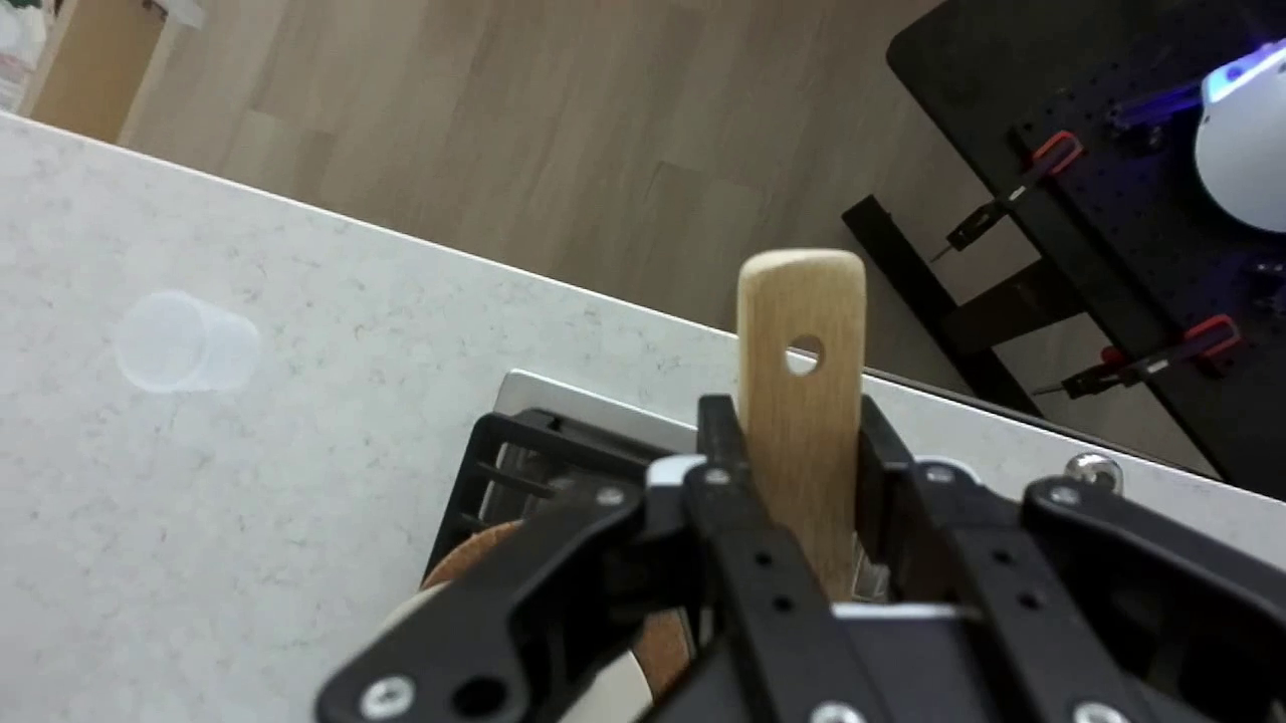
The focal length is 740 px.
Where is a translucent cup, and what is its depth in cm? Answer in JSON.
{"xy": [185, 344], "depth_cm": 56.0}
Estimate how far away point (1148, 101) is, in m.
0.684
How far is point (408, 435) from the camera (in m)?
0.535
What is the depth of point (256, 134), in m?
1.625
